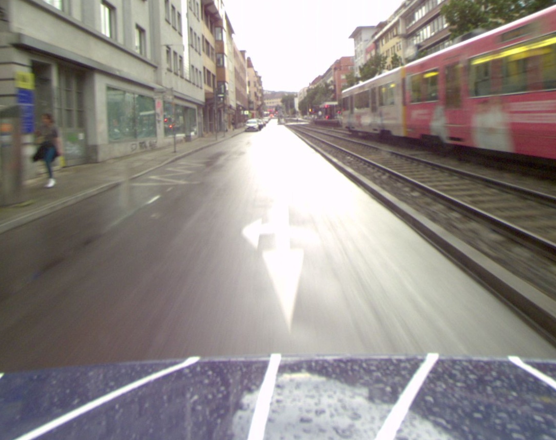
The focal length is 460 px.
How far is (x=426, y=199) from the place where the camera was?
8.89 metres

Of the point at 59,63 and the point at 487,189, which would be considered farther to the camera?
the point at 59,63

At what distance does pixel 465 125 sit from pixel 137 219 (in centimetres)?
923

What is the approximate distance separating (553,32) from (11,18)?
466 inches

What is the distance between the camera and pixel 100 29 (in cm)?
1583

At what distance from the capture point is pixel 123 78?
1730cm

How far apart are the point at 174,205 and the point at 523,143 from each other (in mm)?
7503

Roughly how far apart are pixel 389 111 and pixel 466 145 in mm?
8833

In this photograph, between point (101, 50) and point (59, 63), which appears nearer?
point (59, 63)

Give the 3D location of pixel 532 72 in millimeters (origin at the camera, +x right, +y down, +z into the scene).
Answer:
(7561, -4378, 13251)

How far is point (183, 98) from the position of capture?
96.1 feet

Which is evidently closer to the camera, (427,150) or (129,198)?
(129,198)

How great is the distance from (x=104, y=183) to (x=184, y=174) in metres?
2.75

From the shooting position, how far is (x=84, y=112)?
15.1 metres

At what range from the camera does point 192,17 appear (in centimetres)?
3164

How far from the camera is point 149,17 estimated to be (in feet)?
72.1

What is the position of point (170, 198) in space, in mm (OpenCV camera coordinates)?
(-2381, -526, 10307)

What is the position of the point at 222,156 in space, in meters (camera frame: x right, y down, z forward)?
(-2.42, -2.77, 19.89)

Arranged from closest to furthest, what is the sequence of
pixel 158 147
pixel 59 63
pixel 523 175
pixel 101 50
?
pixel 523 175 → pixel 59 63 → pixel 101 50 → pixel 158 147

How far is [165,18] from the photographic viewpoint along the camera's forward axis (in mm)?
23721

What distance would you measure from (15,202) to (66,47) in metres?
7.18

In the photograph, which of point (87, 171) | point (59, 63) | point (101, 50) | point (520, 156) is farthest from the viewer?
point (101, 50)

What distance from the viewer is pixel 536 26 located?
28.6 ft
